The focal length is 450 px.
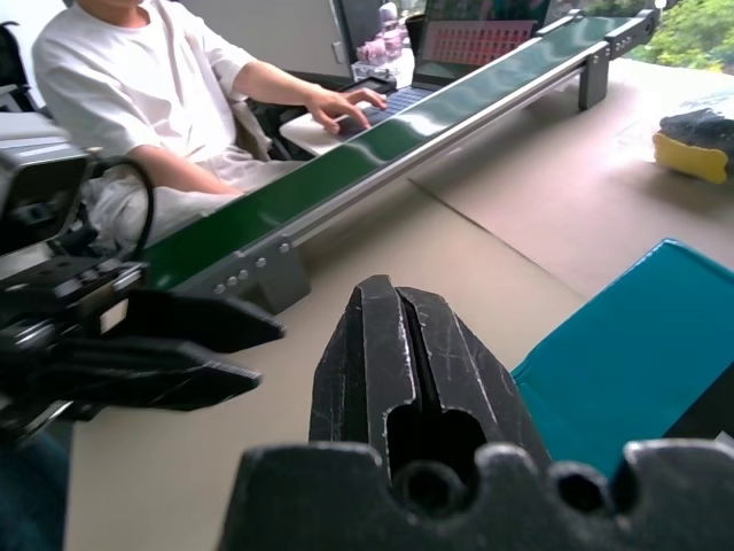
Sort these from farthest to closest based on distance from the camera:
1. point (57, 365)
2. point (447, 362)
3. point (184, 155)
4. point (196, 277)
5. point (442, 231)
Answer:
point (184, 155) → point (442, 231) → point (196, 277) → point (57, 365) → point (447, 362)

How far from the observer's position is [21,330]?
0.164 m

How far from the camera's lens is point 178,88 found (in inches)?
37.64

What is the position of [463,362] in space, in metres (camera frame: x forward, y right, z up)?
(0.071, 0.016, -0.014)

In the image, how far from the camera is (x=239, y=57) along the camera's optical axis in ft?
3.295

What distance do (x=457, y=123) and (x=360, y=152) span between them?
3.54 inches

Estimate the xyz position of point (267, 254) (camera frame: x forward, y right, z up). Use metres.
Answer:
(0.359, -0.074, 0.016)

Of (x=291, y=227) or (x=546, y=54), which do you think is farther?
(x=546, y=54)

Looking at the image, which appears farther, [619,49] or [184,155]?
[184,155]

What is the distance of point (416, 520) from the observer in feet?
0.167

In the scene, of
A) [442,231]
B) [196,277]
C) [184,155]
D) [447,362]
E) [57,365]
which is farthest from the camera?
[184,155]

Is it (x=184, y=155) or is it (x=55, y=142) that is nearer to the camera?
(x=55, y=142)

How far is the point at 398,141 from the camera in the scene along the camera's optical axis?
396mm

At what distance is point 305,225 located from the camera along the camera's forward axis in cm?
36.3

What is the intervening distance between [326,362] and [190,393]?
0.115 m

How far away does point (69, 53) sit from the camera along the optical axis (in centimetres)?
81.2

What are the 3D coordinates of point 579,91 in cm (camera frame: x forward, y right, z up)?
(54.6, 26.3, 22.2)

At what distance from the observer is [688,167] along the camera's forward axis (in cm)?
39.6

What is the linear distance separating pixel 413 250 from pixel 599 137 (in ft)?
0.843

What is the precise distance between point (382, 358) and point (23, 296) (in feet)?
0.545

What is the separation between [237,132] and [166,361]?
1.013 meters

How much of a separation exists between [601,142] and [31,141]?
20.00 inches

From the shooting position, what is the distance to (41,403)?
6.66 inches
